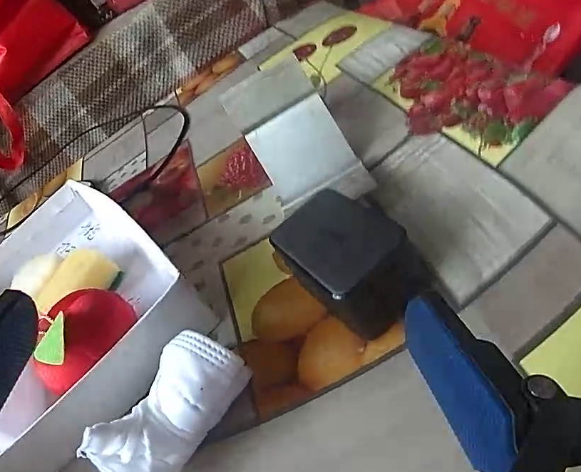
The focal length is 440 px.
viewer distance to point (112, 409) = 0.208 m
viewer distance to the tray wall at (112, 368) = 0.198 m
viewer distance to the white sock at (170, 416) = 0.172 m
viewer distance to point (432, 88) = 0.282 m
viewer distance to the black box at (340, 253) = 0.185 m
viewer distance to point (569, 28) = 0.386 m
